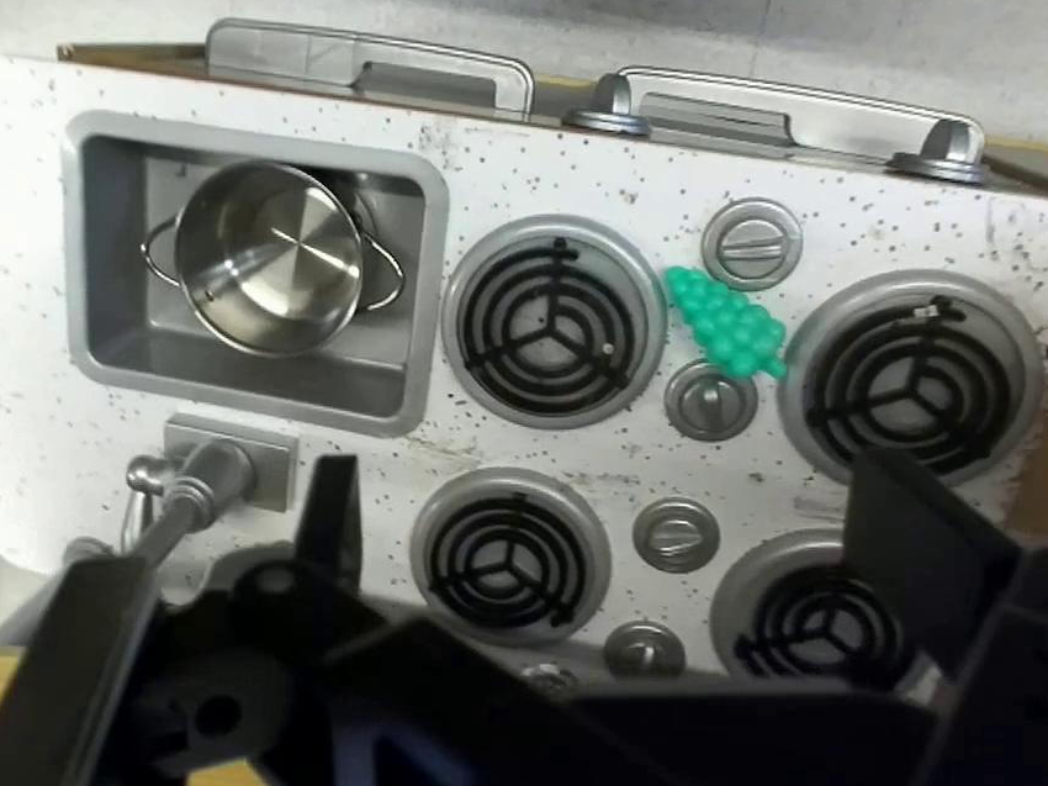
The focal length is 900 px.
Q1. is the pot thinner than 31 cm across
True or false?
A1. true

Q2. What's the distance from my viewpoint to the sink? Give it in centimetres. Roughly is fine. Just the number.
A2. 62

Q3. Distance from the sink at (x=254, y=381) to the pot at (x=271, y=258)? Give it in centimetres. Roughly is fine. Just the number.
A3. 9

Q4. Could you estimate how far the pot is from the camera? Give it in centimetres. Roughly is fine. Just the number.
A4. 59

